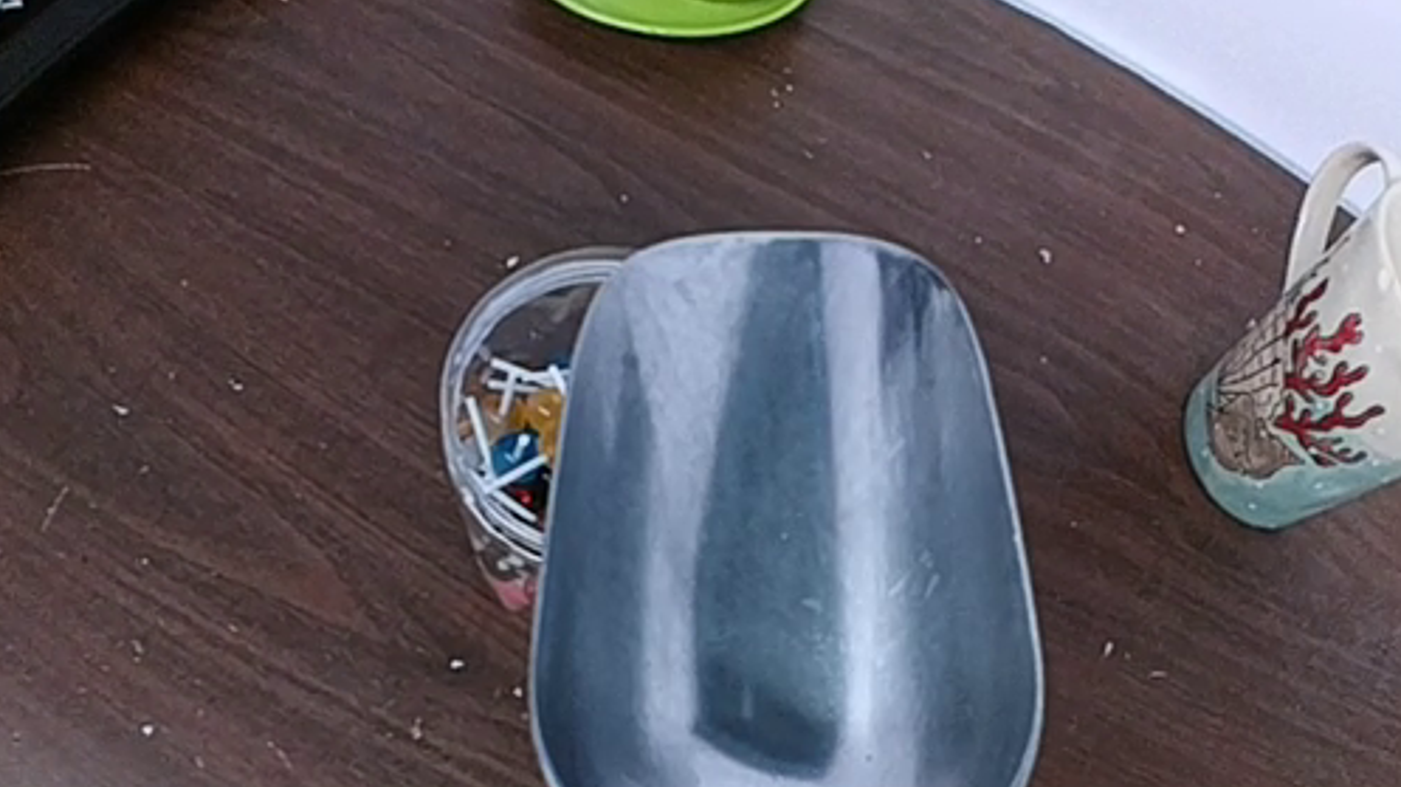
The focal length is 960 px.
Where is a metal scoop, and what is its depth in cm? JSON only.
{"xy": [785, 644], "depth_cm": 12.0}
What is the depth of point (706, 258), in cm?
14.1
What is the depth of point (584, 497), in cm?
11.9
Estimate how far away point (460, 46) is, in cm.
38.4
